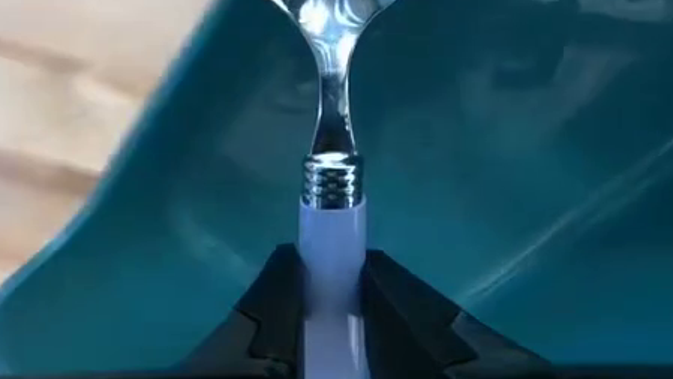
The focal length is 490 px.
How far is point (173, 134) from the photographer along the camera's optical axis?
0.515 ft

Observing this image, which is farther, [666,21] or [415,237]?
[415,237]

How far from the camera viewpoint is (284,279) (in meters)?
0.09

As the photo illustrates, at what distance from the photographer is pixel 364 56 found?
0.465 ft

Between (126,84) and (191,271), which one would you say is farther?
(191,271)

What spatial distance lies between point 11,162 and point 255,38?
0.363 feet

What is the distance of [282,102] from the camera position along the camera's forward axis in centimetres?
14.9

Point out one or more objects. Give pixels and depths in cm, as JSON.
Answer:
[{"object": "pale blue-purple handle", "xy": [333, 267], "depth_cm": 9.3}]

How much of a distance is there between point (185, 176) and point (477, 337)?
120mm

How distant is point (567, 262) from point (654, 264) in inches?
0.91

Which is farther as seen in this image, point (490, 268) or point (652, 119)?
point (490, 268)

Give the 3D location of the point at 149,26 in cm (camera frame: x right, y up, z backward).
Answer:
(-5.7, 5.0, -14.3)

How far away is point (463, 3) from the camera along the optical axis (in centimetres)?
13.4

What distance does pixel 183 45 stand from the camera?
0.476 ft

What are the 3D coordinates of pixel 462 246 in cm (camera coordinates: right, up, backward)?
(4.2, -1.9, -17.0)

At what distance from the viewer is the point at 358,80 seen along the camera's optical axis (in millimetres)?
146

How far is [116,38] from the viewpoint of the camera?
0.479 ft

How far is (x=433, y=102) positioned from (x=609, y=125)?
51mm
